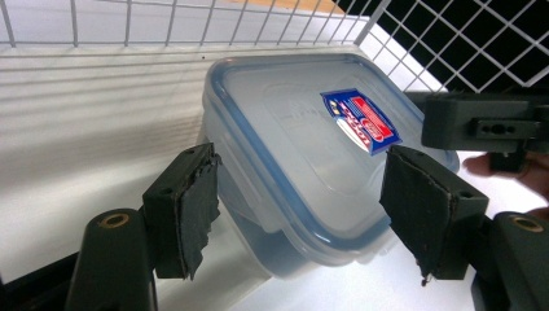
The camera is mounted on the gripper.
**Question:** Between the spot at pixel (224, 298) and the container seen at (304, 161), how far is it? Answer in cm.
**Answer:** They're about 6.5 cm apart.

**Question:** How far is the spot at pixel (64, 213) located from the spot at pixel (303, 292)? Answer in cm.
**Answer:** About 11.2 cm apart.

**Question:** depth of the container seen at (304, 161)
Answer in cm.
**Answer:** Its depth is about 10.3 cm.

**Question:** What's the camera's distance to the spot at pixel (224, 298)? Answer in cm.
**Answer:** 11.3 cm.

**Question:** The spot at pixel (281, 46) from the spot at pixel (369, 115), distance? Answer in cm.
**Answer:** ~14.4 cm

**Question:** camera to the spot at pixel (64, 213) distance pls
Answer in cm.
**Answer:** Approximately 10.5 cm.

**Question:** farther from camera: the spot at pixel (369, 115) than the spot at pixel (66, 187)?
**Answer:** Yes.

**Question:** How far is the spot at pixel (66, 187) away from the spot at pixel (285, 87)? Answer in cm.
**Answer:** Close to 9.9 cm.

